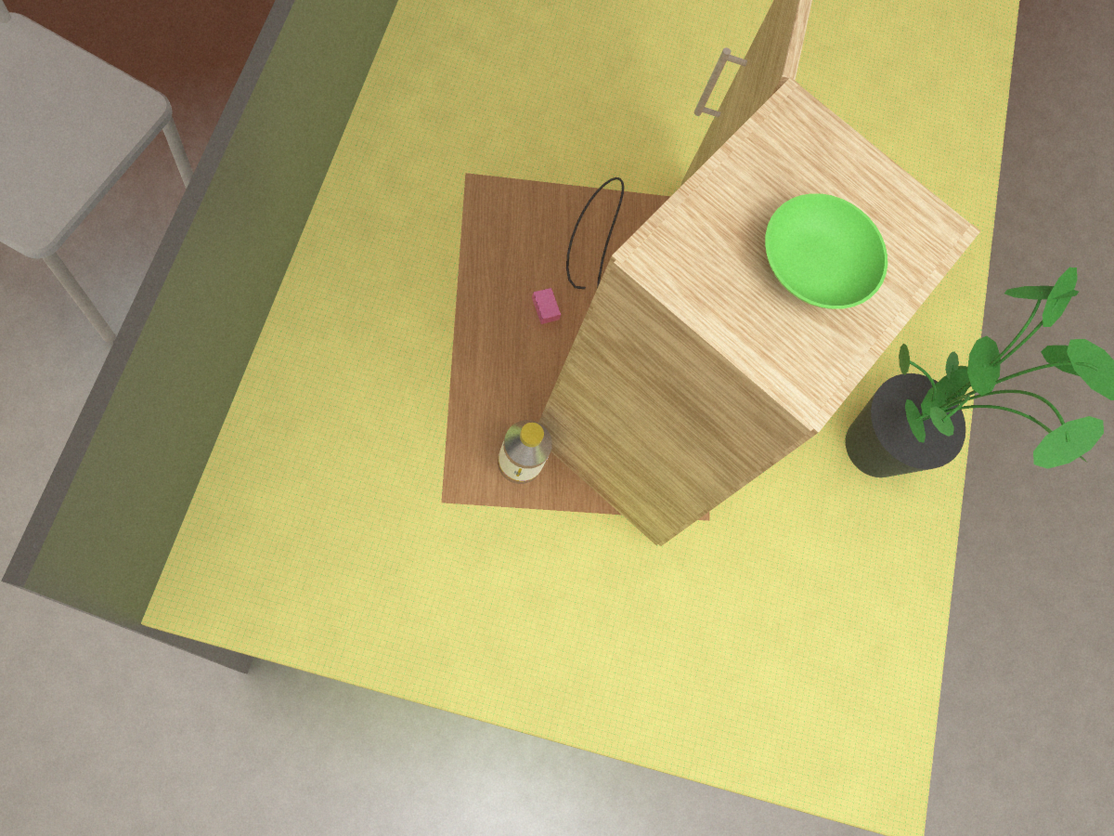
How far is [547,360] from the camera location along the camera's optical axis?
1416 mm

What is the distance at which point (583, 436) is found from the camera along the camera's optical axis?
4.055 feet

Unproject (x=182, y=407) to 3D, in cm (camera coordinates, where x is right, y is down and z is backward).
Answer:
(-44.4, -1.3, -112.3)

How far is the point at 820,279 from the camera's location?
887mm

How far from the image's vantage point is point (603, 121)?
1566 millimetres

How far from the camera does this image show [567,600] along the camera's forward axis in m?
1.308

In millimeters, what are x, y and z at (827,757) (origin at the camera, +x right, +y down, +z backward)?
(370, 464, -1296)

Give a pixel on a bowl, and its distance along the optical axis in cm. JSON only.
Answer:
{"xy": [826, 251], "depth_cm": 89.8}

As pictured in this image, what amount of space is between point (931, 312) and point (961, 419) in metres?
0.269

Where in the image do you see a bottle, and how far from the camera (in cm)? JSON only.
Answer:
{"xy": [524, 451], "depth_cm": 124.5}

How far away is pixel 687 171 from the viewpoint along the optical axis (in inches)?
59.64

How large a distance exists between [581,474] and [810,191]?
1.853 feet

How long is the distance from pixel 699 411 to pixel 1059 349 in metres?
0.519

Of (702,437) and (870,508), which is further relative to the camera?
(870,508)

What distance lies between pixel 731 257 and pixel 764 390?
0.133 metres

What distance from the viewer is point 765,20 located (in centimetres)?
118.2

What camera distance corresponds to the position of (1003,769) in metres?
2.268

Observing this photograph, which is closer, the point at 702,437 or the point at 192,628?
the point at 702,437

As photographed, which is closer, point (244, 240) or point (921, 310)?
point (244, 240)
